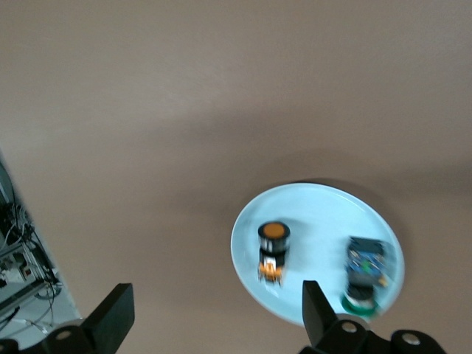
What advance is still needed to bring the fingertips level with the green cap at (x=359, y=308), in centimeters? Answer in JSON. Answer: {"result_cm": 12.6}
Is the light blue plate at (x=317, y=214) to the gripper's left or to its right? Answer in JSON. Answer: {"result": "right"}
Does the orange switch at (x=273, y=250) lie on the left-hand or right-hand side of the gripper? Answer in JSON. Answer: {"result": "right"}
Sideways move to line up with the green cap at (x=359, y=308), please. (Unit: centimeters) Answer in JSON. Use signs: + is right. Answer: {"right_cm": 13.7}
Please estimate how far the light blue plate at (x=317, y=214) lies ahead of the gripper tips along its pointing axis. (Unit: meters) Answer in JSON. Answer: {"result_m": 0.147}
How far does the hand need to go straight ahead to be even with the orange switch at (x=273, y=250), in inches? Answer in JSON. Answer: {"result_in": 5.3}
